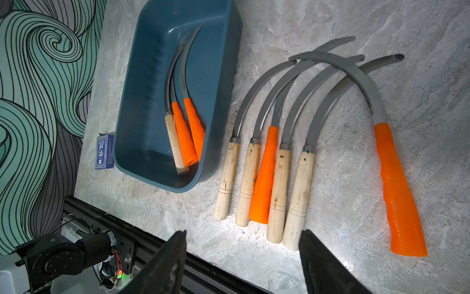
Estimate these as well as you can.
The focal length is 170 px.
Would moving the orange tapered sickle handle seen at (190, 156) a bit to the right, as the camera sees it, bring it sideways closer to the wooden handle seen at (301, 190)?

yes

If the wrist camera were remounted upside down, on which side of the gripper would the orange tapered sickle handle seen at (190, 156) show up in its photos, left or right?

right

